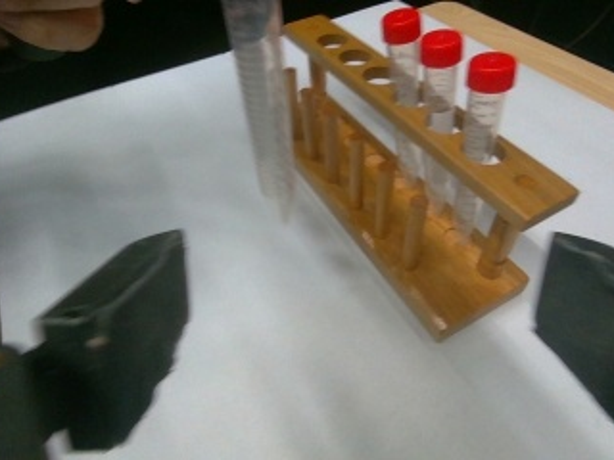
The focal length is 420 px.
Rotating the image by a full turn, which half holds the red cap seen at (x=492, y=69), right or left?
Right
Turning the photo upside down by spinning it 180 degrees, on which side would the wooden rack seen at (x=453, y=276) appear, left or right?
Left
